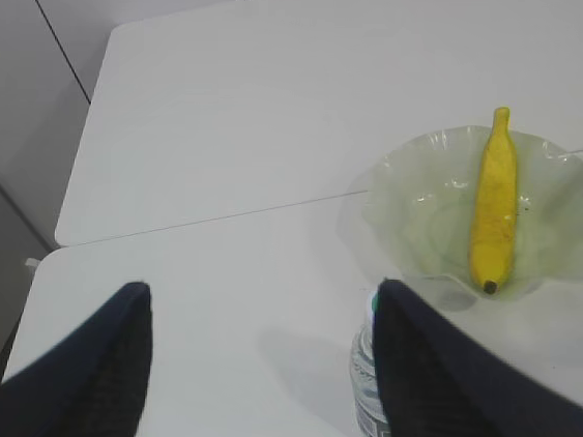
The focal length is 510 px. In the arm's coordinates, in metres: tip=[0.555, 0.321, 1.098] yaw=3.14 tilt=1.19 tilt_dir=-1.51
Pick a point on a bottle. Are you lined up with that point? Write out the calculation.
Bottle: at (368, 390)
Going straight down, the gripper lands: below the picture
Gap right in the picture ≈ 0.037 m
Gap up in the picture ≈ 0.082 m
Picture right, in the arm's axes = (cos(yaw), sin(yaw)) = (cos(3.14), sin(3.14)) = (-1.000, 0.002)
Picture up, in the arm's axes = (-sin(yaw), cos(yaw)) = (-0.002, -1.000)
Move = gap right × picture right + gap up × picture up = 0.037 × (-1.000, 0.002) + 0.082 × (-0.002, -1.000) = (-0.037, -0.082) m
New position = tip + move = (0.555, 0.321) + (-0.037, -0.082) = (0.518, 0.239) m
Distance to move = √((-0.037)² + (-0.082)²) = 0.090 m
Lined up (within 0.02 m)? 0.090 ≥ 0.02, so no
